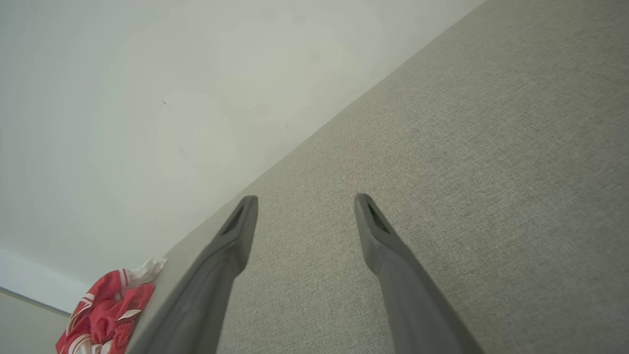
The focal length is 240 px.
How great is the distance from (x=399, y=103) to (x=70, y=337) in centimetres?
68.9

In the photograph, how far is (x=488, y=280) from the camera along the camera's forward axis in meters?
0.145

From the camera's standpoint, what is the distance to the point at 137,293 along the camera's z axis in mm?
469

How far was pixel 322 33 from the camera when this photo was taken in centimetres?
53.0

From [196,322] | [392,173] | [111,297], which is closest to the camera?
[196,322]

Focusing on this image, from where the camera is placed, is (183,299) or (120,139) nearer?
(183,299)

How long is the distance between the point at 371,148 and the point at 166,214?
2.508 feet

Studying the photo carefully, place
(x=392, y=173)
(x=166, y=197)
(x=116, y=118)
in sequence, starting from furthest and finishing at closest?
(x=166, y=197) → (x=116, y=118) → (x=392, y=173)

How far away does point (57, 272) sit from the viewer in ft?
3.079

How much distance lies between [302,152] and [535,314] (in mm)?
367

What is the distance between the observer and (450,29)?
14.86 inches

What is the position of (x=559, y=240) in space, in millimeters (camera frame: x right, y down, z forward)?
(140, 26, 133)

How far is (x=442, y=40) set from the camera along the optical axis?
368 mm

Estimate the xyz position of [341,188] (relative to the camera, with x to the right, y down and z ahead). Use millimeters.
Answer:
(31, -9, 280)

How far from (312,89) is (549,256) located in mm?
569

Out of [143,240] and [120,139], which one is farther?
[143,240]

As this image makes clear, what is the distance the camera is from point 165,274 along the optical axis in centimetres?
50.6

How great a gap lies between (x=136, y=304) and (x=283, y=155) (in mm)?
479

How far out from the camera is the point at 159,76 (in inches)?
22.15

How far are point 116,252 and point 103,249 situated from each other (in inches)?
1.72

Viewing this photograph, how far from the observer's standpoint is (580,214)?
0.133 meters

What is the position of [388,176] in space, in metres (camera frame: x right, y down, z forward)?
(0.074, -0.019, 0.242)

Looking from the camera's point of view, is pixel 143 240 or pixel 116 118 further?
pixel 143 240
